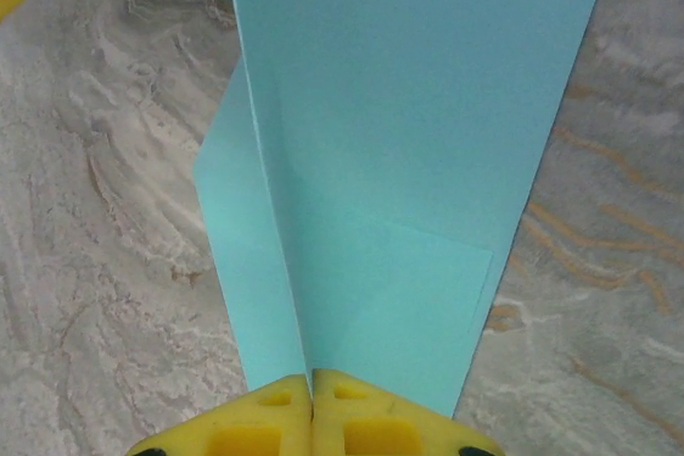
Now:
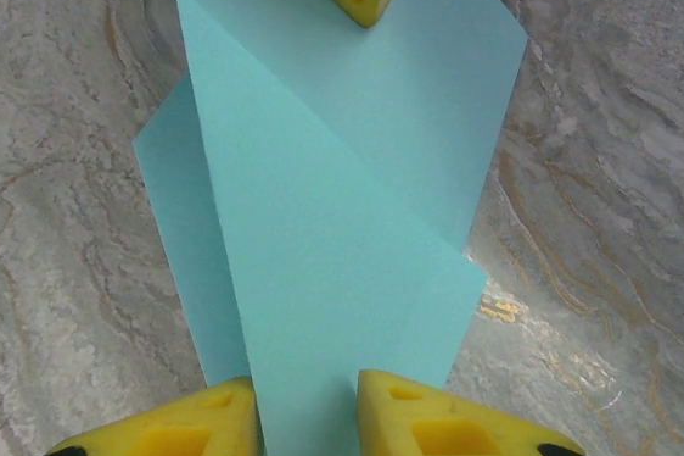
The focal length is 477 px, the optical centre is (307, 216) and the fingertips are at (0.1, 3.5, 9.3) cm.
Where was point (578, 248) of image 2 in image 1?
[589, 191]
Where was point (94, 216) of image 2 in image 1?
[115, 345]
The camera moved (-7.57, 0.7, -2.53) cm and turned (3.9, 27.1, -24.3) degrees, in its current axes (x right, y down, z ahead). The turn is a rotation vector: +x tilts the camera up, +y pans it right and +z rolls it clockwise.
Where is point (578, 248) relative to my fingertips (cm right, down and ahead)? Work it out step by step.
In image 1: (589, 191)
Lens distortion: small
Without the rotation = (589, 191) rotated by (-3.9, -27.1, 24.3) degrees = (324, 283)
Disparity in x = 324 - 578 = -254 px
Pixels from centre = 324 - 307 = 17 px
Depth = (focal length × move right - pixels from centre × move ahead) / disparity = (477 × (-7.57) - 17 × (-2.53)) / (-254) = (-3610.89 - (-43.01)) / (-254) = -3567.88 / (-254) = 14.0 cm
Right of the camera = (x - centre x) × depth / focal length = (578 - 307) × 14.0 / 477 = 8.0 cm
Down from the camera = (y - centre y) × depth / focal length = (248 - 216) × 14.0 / 477 = 0.9 cm
Offset = (right, down, depth) - fingertips = (8.0, 0.9, 14.0) - (0.1, 3.5, 9.3) = (7.9, -2.6, 4.7) cm
Between the fingers? no
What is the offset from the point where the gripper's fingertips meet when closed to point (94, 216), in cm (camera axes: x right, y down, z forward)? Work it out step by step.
In image 1: (115, 345)
Lens distortion: small
Without the rotation = (115, 345) rotated by (-3.9, -27.1, 24.3) degrees = (-317, 249)
Disparity in x = -317 - 94 = -411 px
Pixels from centre = -317 - 307 = -624 px
Depth = (focal length × move right - pixels from centre × move ahead) / disparity = (477 × (-7.57) - (-624) × (-2.53)) / (-411) = (-3610.89 - 1578.72) / (-411) = -5189.61 / (-411) = 12.6 cm
Right of the camera = (x - centre x) × depth / focal length = (94 - 307) × 12.6 / 477 = -5.6 cm
Down from the camera = (y - centre y) × depth / focal length = (216 - 216) × 12.6 / 477 = 0.0 cm
Offset = (right, down, depth) - fingertips = (-5.6, 0.0, 12.6) - (0.1, 3.5, 9.3) = (-5.7, -3.5, 3.3) cm
Between the fingers? no
